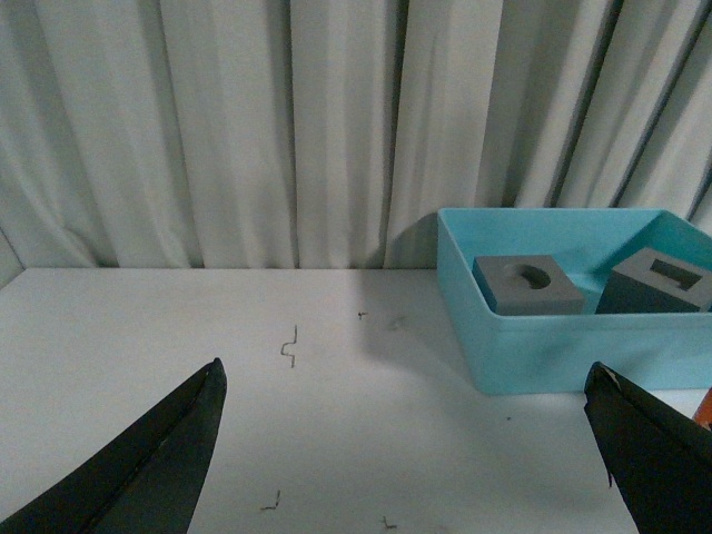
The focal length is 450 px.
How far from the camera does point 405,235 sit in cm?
60.1

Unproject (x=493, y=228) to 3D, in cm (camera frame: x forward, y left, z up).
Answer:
(58.9, -18.3, 6.0)

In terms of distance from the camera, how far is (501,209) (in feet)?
1.89

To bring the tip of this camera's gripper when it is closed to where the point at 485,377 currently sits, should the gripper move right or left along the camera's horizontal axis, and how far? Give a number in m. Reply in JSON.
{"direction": "right", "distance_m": 0.116}

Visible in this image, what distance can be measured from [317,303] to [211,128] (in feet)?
0.79

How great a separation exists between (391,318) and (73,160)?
1.436ft

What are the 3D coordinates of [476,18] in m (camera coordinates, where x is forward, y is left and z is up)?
(0.447, -0.123, 0.259)

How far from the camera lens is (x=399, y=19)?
460 mm

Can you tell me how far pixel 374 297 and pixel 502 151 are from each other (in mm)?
244

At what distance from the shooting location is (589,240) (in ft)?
1.99

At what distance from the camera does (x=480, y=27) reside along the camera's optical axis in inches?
17.82

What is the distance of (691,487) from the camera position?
2.84 inches

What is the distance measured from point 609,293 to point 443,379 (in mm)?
218

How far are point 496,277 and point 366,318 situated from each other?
0.16 metres

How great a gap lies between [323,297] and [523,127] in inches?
12.85

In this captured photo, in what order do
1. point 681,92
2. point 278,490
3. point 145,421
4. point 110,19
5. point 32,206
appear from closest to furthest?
point 145,421 → point 278,490 → point 110,19 → point 681,92 → point 32,206

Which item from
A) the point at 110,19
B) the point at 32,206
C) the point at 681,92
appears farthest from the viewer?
the point at 32,206

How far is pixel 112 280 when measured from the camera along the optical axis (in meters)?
0.60

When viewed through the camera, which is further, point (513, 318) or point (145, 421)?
point (513, 318)

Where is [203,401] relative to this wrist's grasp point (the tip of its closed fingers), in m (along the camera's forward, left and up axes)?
(-0.015, 0.039, -0.004)

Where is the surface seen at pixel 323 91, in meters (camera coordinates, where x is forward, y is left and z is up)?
(0.482, 0.035, 0.198)

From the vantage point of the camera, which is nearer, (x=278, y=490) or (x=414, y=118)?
(x=278, y=490)

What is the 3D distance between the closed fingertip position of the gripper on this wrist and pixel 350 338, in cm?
41.1

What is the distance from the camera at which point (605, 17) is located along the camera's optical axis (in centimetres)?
46.9

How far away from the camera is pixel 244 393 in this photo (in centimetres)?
43.7

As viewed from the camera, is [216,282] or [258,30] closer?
[258,30]

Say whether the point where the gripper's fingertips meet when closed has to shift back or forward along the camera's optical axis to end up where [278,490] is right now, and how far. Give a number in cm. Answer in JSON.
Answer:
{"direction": "forward", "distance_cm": 24.8}
